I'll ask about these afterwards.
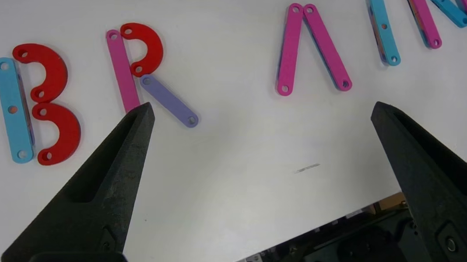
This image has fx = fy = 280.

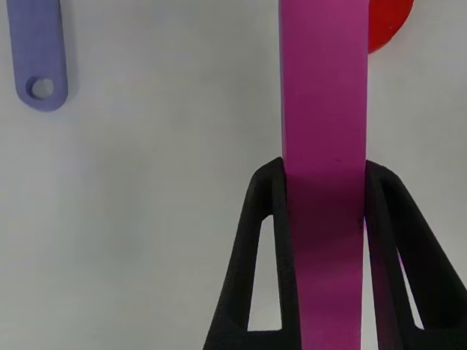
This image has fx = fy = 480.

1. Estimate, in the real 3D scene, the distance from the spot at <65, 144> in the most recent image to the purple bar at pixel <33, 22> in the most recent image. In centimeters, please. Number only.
4.8
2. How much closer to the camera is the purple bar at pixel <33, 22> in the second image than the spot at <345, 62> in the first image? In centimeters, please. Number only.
18.7
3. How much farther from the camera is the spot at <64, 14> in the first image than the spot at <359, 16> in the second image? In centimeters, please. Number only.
23.9
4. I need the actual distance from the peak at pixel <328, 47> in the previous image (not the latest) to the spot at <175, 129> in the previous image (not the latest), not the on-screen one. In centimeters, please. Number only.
23.1
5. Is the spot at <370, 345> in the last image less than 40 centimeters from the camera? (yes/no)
Yes
